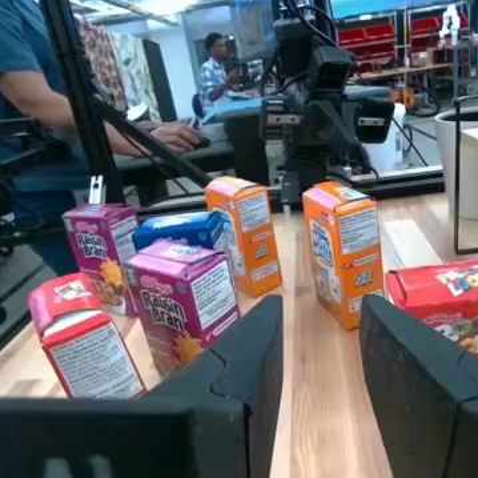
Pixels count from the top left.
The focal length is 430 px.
[request] Does forward motion of 10 cm put the gripper's fingertips on the near side of the point level with the orange box @ 340,211?
[a] No
[b] Yes
[reply] [b] Yes
[request] To close up the space between the gripper and the orange box @ 340,211, which way should the gripper move sideways?
[a] left
[b] right
[reply] [b] right
[request] From the camera's view, compared with the Raisin Bran box @ 177,273, is the orange box @ 340,211 right or left?
[a] right
[b] left
[reply] [a] right
[request] Assess: does a 8 cm forward motion of the gripper take the fingertips past the Raisin Bran box @ 177,273?
[a] Yes
[b] No
[reply] [b] No
